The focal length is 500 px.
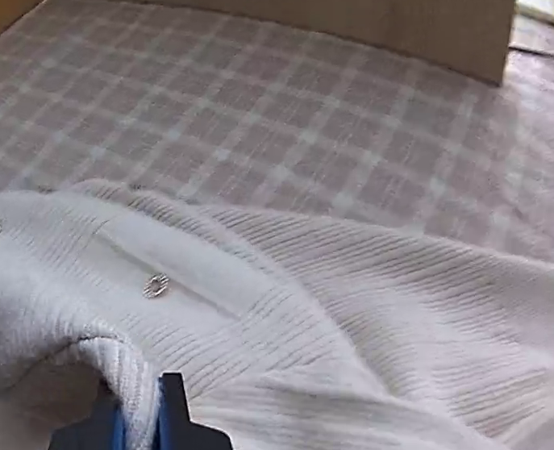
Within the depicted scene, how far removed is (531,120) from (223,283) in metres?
0.274

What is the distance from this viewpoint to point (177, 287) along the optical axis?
23.2 cm

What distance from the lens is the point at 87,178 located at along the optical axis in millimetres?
355

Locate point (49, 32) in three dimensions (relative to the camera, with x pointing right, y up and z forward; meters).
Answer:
(-0.254, 0.233, 0.509)

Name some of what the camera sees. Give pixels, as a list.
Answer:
- cardigan (342, 331)

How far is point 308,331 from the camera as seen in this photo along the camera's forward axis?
0.718ft

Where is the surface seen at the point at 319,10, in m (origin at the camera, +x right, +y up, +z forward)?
(0.045, 0.180, 0.397)

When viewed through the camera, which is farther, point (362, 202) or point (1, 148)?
point (1, 148)

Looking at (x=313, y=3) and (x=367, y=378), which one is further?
(x=313, y=3)

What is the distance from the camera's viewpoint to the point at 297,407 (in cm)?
19.1

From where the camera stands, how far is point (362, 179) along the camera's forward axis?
325mm

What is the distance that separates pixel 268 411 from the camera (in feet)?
0.620

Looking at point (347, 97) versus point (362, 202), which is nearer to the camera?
point (362, 202)

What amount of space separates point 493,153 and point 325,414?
231mm

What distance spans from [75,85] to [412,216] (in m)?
0.326

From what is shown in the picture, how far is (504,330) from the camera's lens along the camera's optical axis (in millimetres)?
249

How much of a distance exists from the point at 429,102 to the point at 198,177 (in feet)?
0.609

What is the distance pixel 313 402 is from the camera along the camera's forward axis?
0.629ft
